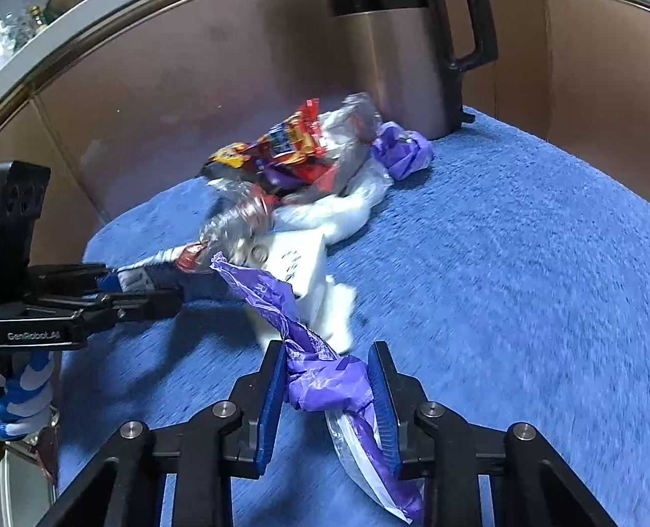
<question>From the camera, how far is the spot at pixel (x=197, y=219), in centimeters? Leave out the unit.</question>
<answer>31.6</answer>
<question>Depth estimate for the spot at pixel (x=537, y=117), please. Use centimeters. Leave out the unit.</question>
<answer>70.3</answer>
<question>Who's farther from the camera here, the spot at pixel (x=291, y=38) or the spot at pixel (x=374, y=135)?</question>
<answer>spot at pixel (x=291, y=38)</answer>
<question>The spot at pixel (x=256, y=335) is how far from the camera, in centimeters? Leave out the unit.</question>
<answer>18.7</answer>
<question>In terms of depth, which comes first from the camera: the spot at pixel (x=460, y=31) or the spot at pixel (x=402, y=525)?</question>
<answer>spot at pixel (x=402, y=525)</answer>
